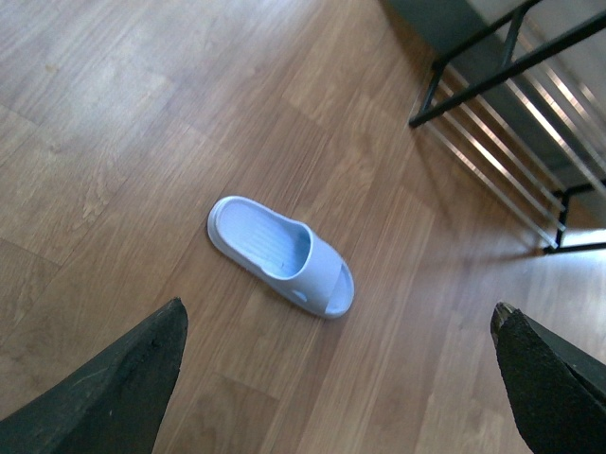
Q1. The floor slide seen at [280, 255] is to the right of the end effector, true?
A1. No.

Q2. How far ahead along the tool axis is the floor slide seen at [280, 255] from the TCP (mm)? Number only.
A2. 370

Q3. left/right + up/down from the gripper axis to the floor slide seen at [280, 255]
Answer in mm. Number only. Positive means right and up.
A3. (-39, -227)

